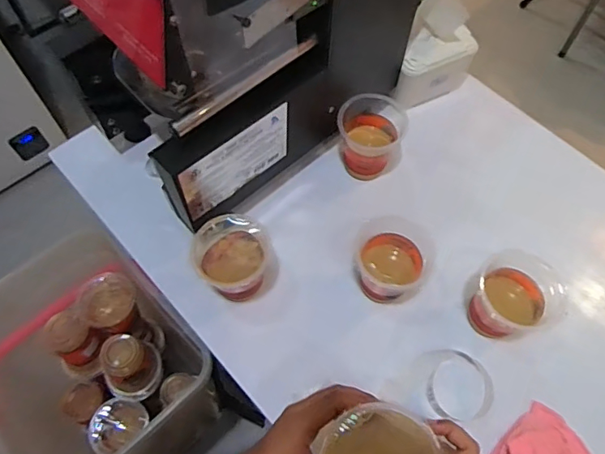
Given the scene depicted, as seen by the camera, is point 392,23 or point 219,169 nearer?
point 219,169

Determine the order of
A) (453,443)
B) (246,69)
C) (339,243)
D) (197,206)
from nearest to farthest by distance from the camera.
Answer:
(453,443)
(246,69)
(197,206)
(339,243)

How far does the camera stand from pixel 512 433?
0.556 metres

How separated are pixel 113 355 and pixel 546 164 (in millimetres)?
706

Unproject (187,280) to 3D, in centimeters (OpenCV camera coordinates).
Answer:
(-15.2, 7.1, 65.1)

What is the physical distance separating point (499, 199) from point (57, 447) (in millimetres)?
809

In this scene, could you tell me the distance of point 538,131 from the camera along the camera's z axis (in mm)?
738

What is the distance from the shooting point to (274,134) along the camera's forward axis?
23.01 inches

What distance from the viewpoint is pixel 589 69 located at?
6.676 feet

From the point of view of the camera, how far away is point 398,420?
37.1 cm

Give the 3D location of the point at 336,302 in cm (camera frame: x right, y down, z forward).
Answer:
(4.4, 10.0, 64.5)

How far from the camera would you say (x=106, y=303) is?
791 mm

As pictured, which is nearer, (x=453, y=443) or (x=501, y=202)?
(x=453, y=443)

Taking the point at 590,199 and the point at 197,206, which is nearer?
the point at 197,206

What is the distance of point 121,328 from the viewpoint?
2.618ft

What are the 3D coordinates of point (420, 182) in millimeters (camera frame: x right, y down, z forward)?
(170, -65, 712)

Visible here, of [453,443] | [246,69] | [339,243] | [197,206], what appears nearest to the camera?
[453,443]

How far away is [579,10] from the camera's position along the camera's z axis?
7.087ft

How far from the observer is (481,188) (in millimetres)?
714

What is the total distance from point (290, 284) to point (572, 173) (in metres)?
0.443

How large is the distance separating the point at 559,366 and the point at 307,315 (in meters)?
0.313

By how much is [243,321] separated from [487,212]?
37.7 centimetres

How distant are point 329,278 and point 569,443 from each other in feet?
1.097
